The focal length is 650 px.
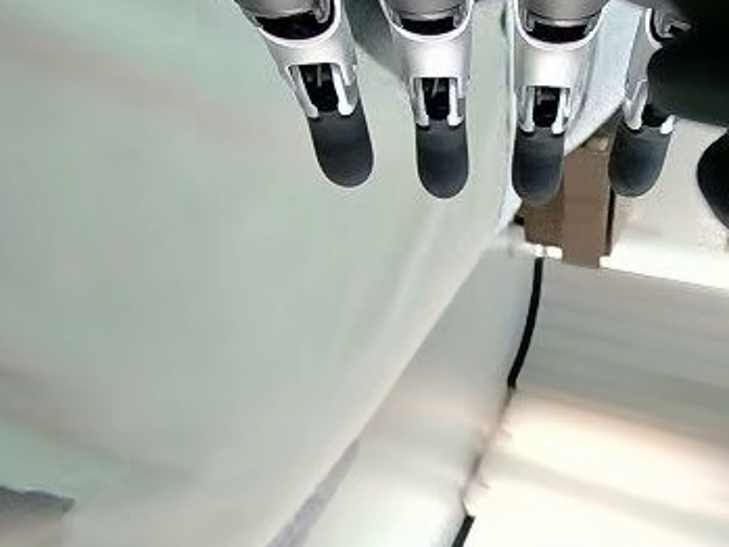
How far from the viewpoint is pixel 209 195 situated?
1.089 ft

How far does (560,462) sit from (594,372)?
1.406ft

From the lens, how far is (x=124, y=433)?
36.8cm

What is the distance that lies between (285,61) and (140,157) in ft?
0.54

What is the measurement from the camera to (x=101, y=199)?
11.60 inches

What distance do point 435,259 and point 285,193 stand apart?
248 mm

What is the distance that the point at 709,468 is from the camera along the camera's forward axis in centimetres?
205.2

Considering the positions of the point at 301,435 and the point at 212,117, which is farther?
the point at 301,435

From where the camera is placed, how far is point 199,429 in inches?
15.86

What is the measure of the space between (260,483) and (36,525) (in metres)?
0.14

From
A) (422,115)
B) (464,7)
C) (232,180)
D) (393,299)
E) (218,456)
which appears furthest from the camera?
(393,299)

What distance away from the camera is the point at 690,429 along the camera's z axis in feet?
7.15

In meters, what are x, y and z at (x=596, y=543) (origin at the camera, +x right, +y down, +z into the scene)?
(0.724, 0.854, 1.920)

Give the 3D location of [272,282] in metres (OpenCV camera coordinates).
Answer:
(-0.052, 0.006, 0.400)

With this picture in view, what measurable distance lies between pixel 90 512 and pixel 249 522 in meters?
0.13

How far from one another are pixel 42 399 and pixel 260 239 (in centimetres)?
12.8

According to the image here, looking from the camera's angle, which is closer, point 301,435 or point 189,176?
point 189,176

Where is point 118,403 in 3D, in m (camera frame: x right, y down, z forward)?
(-0.123, 0.067, 0.356)

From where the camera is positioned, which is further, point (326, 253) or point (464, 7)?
point (326, 253)

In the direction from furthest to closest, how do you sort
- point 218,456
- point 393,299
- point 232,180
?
1. point 393,299
2. point 218,456
3. point 232,180

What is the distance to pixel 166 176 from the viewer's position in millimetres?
310

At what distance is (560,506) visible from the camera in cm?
203.9

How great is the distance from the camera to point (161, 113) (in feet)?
0.95
